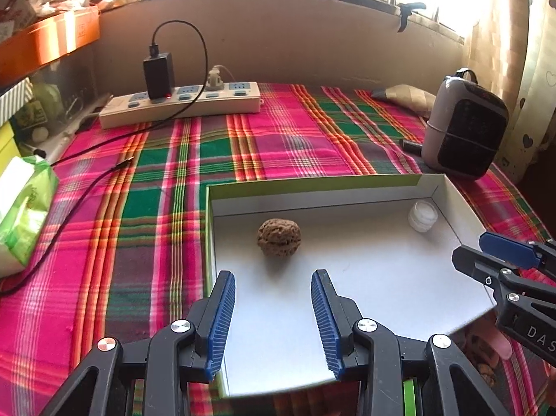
Measured across, the brown walnut comes to 3.1 cm.
In the real scene, the brown walnut at column 279, row 238 and the power strip at column 181, row 104 are separated by 26.7 cm, point to point.
Comparing how far the power strip and the brown walnut are from the camera, the nearer is the brown walnut.
